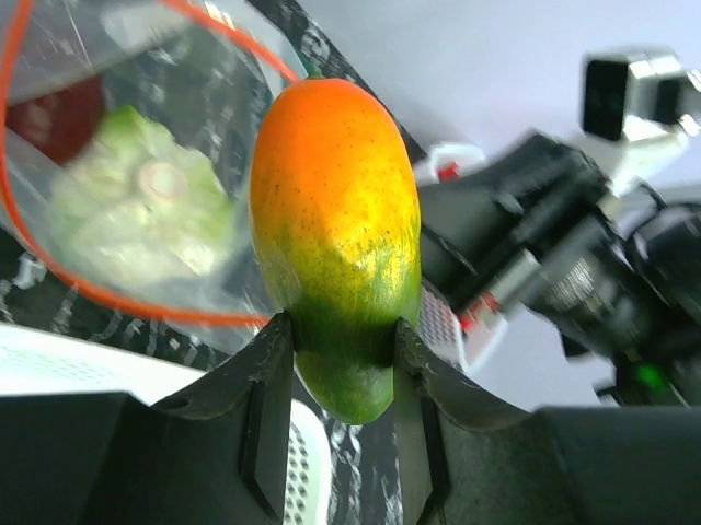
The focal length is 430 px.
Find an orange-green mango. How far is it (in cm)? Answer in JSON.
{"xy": [334, 235], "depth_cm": 11.5}
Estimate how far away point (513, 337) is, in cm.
92.3
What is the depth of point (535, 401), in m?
0.864
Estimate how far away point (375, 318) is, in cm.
12.7
